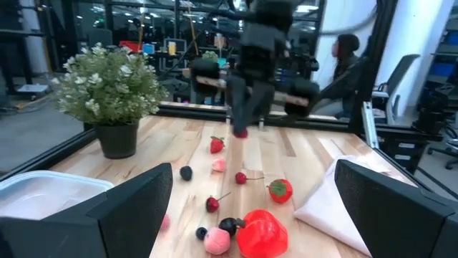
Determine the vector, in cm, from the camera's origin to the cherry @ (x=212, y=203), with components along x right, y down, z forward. -3.0, 11.5, 36.5
